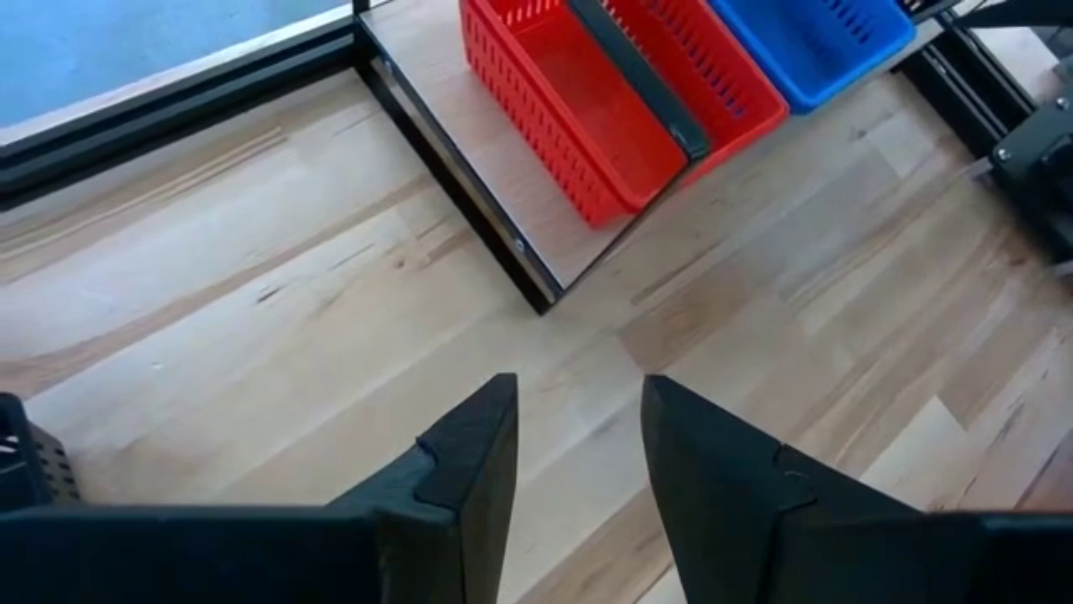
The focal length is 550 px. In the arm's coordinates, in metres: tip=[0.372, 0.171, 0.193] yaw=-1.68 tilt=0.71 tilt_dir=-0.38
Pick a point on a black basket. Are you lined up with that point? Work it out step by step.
Black basket: at (39, 484)
Going straight down, the gripper lands at: (473, 460)
Offset right in the image ~ -0.176 m
Offset up in the image ~ -0.015 m
Image right, in the arm's axes = (cos(yaw), sin(yaw)) = (cos(-1.68), sin(-1.68)) = (-0.109, -0.994)
Image up, in the arm's axes = (-sin(yaw), cos(yaw)) = (0.994, -0.109)
Move = offset right * image right + offset up * image up = -0.176 * (-0.109, -0.994) + (-0.015) * (0.994, -0.109) = (0.004, 0.177) m
Goal = tip + move = (0.372, 0.171) + (0.004, 0.177) = (0.376, 0.348) m
Distance to move = sqrt(0.004**2 + 0.177**2) = 0.177 m
Lined up (within 0.02 m)? 0.177 >= 0.02, so no
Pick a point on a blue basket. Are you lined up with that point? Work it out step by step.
Blue basket: at (817, 42)
Going straight down, the gripper lands at: (473, 460)
Offset right in the image ~ 0.214 m
Offset up in the image ~ 0.272 m
Image right, in the arm's axes = (cos(yaw), sin(yaw)) = (cos(-1.68), sin(-1.68)) = (-0.109, -0.994)
Image up, in the arm's axes = (-sin(yaw), cos(yaw)) = (0.994, -0.109)
Move = offset right * image right + offset up * image up = 0.214 * (-0.109, -0.994) + 0.272 * (0.994, -0.109) = (0.247, -0.242) m
Goal = tip + move = (0.372, 0.171) + (0.247, -0.242) = (0.619, -0.071) m
Distance to move = sqrt(0.247**2 + (-0.242)**2) = 0.346 m
Lined up (within 0.02 m)? 0.346 >= 0.02, so no
